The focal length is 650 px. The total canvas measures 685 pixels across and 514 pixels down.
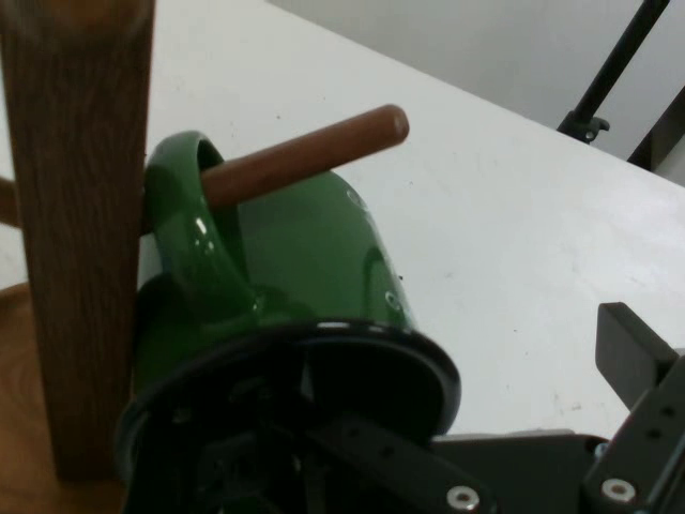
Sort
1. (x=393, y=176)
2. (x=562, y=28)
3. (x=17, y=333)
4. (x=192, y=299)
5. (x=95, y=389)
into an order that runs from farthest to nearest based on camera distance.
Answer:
(x=562, y=28) > (x=393, y=176) > (x=17, y=333) > (x=95, y=389) > (x=192, y=299)

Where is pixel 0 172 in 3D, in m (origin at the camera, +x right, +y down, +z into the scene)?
(-0.165, -0.040, 0.314)

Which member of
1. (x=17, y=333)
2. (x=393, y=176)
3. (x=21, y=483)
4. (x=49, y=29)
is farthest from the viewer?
(x=393, y=176)

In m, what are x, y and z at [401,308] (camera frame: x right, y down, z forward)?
(0.015, 0.014, 0.168)

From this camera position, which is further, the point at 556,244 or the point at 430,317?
the point at 556,244

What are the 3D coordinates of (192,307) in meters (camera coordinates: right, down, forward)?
(-0.034, 0.012, 0.145)

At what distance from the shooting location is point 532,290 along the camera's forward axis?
367 mm

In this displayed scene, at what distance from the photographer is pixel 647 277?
404mm

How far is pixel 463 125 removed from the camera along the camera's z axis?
45.8 centimetres

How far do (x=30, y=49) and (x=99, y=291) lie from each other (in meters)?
0.062

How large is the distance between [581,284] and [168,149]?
29.7cm

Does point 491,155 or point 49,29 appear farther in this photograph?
point 491,155

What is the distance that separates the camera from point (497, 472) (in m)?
0.105

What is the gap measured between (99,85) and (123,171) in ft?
0.064

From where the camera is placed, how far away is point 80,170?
0.121 meters

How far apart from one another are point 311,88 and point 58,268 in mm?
321

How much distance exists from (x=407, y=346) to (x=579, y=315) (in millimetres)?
241

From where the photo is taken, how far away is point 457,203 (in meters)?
0.400

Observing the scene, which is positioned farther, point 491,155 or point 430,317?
point 491,155

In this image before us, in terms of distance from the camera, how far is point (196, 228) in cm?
13.8

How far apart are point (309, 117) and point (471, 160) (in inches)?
4.39

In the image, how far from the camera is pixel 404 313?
0.167 m

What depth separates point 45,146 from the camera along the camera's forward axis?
11.5 cm
